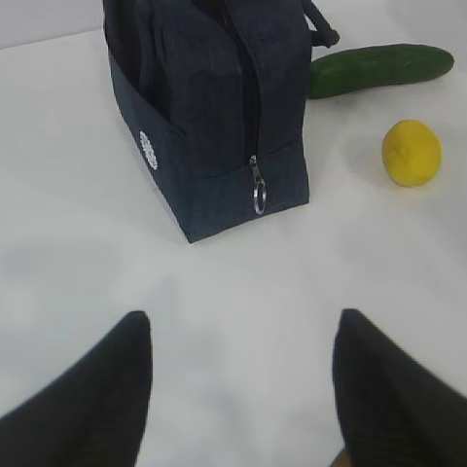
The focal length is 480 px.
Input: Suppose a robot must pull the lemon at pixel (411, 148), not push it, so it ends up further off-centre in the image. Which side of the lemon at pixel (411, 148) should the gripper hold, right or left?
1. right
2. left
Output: 1. right
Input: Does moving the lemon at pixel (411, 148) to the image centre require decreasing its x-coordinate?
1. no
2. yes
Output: 2. yes
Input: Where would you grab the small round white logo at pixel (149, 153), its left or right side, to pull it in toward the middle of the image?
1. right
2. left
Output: 1. right
